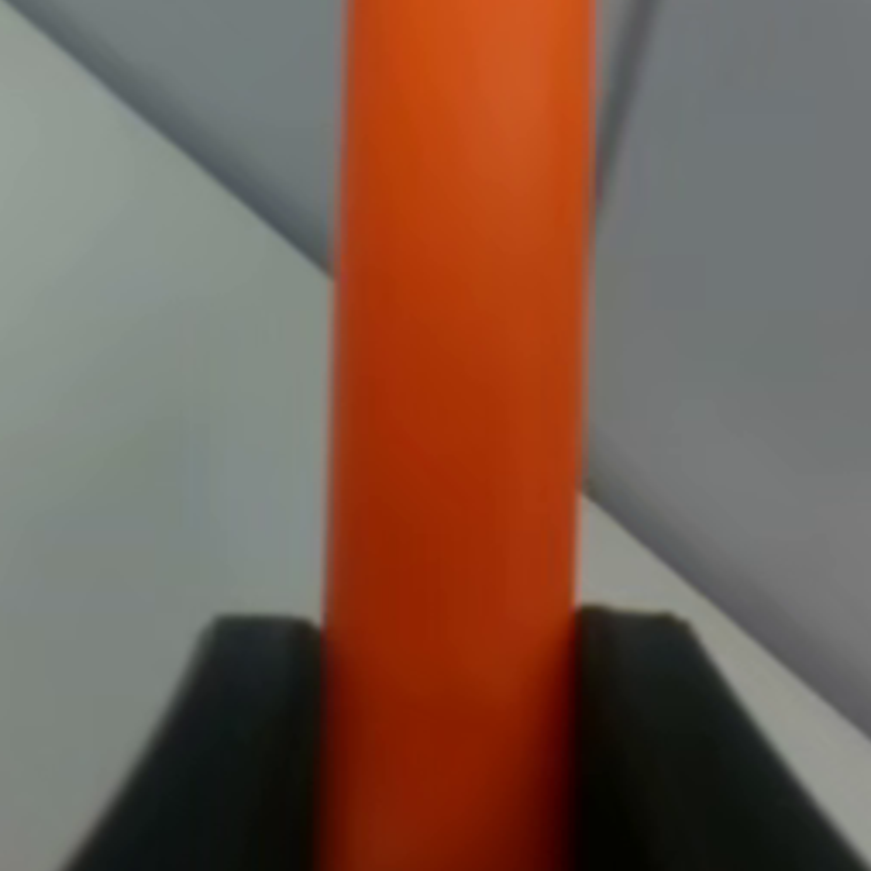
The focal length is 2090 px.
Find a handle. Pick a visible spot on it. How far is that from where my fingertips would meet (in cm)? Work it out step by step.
Where the fingertips would meet: pixel (425, 778), depth ~ 12.0 cm
Handle: pixel (469, 125), depth ~ 10.9 cm
Ahead = object depth - fingertip depth = 10.9 - 12.0 = -1.1 cm
Right of the fingertips ~ 0.2 cm
Down from the fingertips ~ -3.7 cm
Total distance = sqrt(ahead**2 + right**2 + down**2) = sqrt((-1.1)**2 + 0.2**2 + (-3.7)**2) = 3.9 cm
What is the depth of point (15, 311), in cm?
34.9
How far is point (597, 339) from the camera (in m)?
0.320
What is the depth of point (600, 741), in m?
0.104
